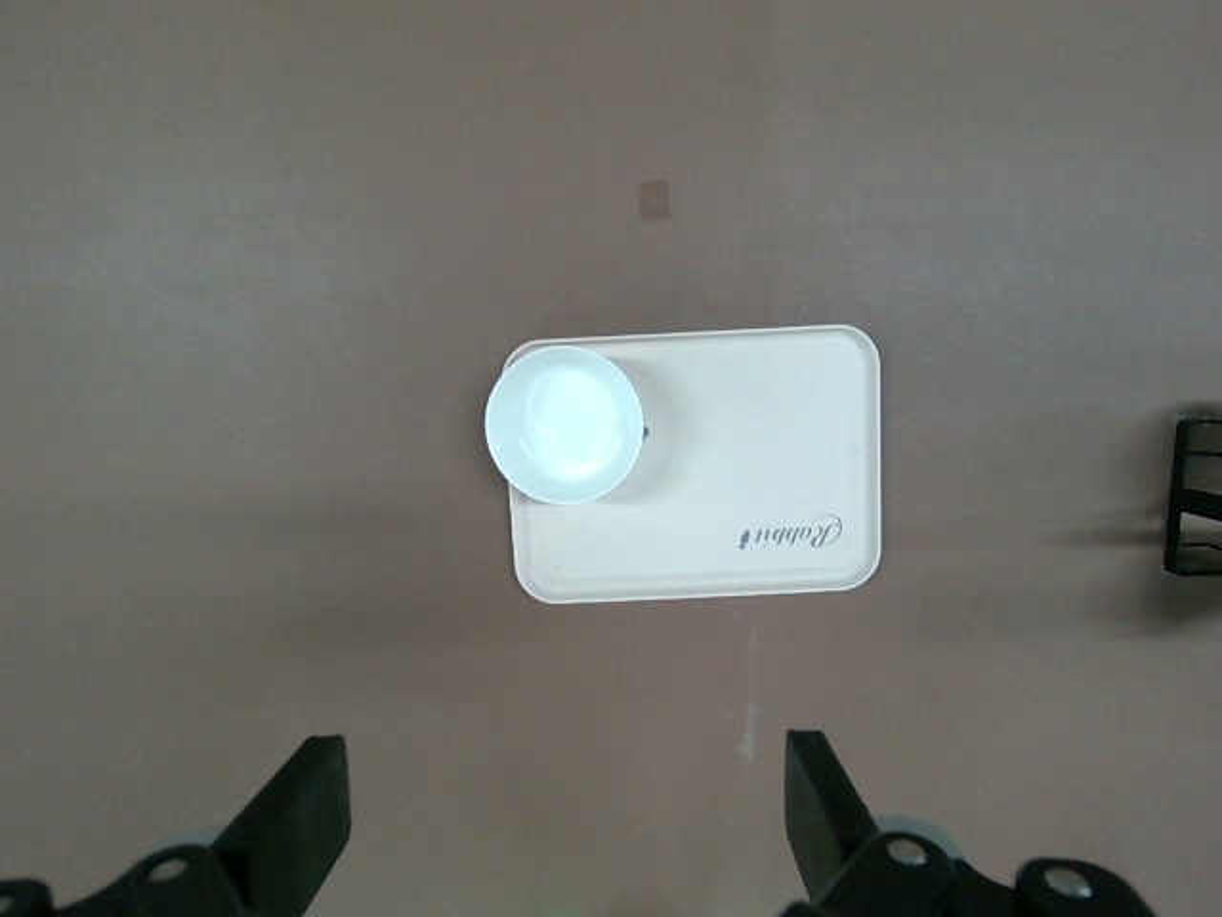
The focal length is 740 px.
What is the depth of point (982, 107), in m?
0.574
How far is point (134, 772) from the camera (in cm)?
66.0
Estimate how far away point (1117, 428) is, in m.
0.607
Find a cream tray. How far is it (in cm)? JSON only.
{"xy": [802, 411], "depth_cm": 60.8}
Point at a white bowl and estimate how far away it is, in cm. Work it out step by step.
Pixel: (566, 423)
Edge pixels: (485, 425), (642, 425)
Apparent size = 642 - 485 = 157 px
Real size ≈ 12.1 cm
Distance = focal length · real size / apparent size = 740 · 12.1 / 157 = 57.0 cm
